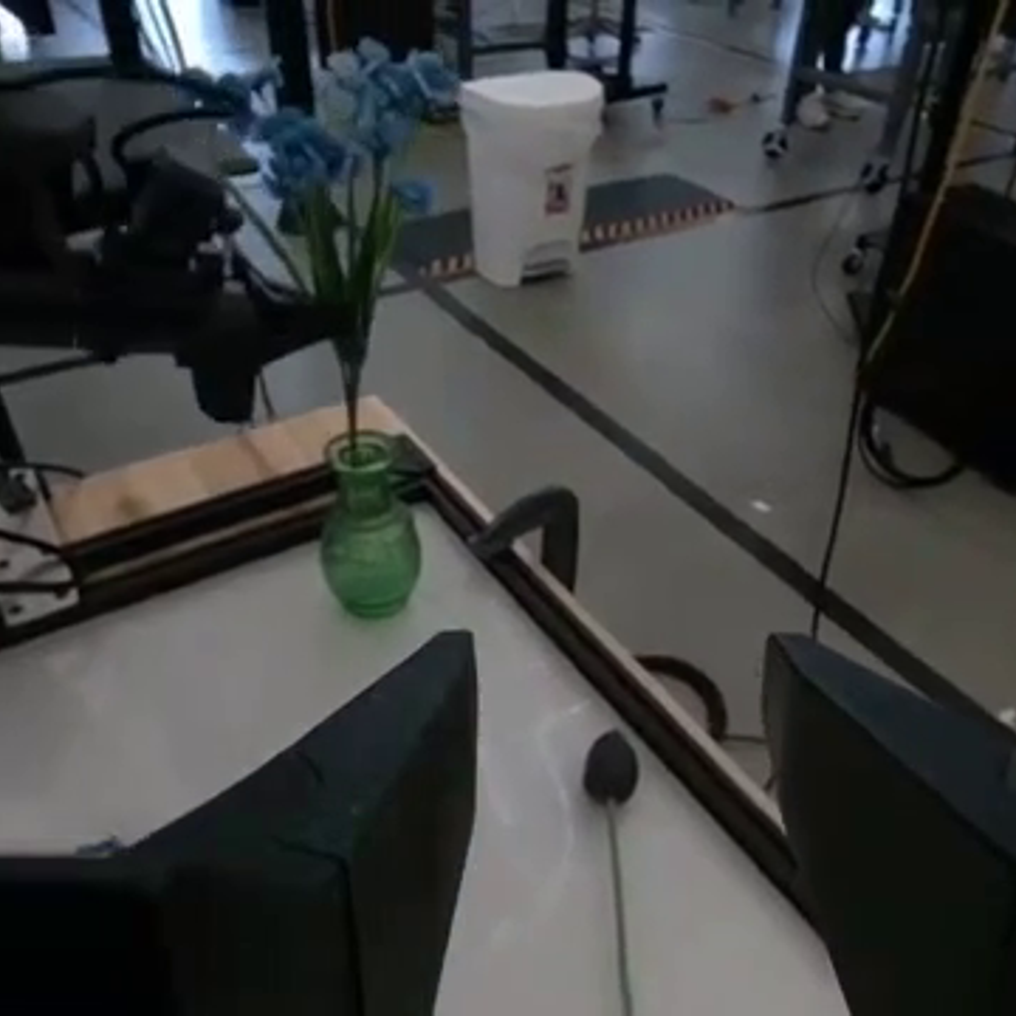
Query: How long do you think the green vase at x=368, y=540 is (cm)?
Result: About 14 centimetres
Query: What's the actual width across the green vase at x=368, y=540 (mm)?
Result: About 61 millimetres
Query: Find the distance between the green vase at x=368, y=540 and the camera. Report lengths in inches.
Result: About 25 inches
